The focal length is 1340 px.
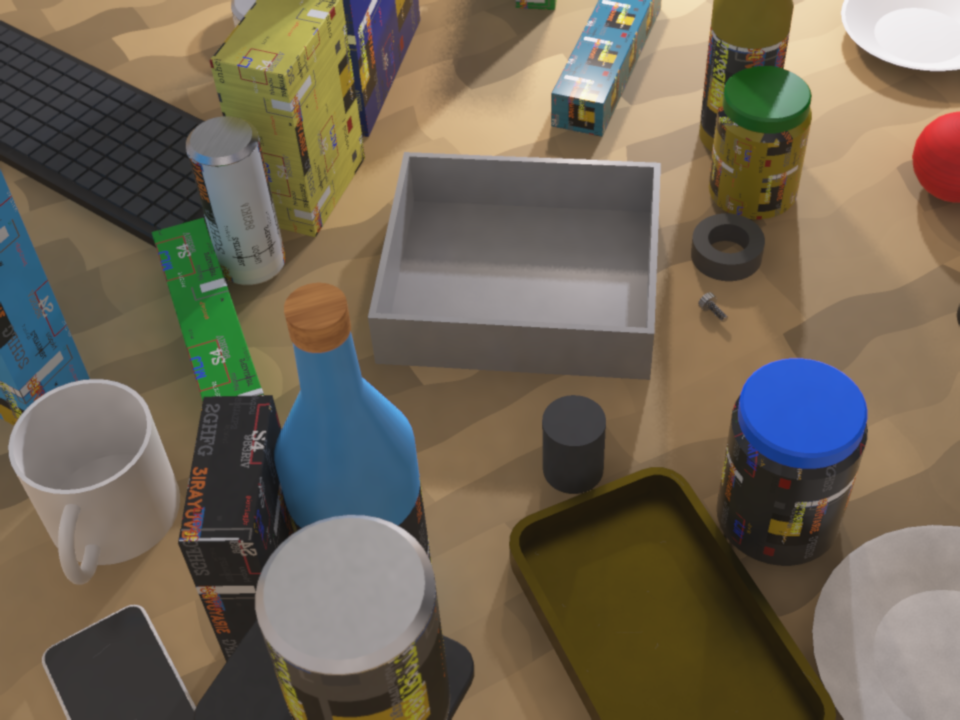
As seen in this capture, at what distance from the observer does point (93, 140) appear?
45.36 inches

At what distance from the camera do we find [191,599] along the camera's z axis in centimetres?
87.9

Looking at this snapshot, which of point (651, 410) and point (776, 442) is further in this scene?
point (651, 410)

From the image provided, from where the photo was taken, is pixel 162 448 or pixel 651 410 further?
pixel 651 410

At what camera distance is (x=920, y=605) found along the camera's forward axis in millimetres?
849

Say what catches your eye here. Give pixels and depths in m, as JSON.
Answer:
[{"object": "box", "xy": [295, 103], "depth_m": 0.990}, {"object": "can", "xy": [236, 199], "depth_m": 0.983}]

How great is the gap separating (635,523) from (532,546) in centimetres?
7.1

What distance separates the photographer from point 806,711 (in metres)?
0.81

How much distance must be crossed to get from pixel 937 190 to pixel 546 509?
16.95 inches

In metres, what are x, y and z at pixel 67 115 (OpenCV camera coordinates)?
(-0.364, -0.216, 1.179)

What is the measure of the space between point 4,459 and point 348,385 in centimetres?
40.9

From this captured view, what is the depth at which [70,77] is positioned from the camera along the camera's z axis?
3.979ft

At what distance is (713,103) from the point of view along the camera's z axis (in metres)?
1.10

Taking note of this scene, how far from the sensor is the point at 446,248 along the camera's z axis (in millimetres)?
1071

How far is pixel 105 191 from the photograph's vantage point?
1110 mm

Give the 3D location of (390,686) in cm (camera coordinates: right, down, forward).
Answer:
(-3.6, 13.3, 54.3)

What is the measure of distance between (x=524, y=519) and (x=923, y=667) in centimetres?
26.4
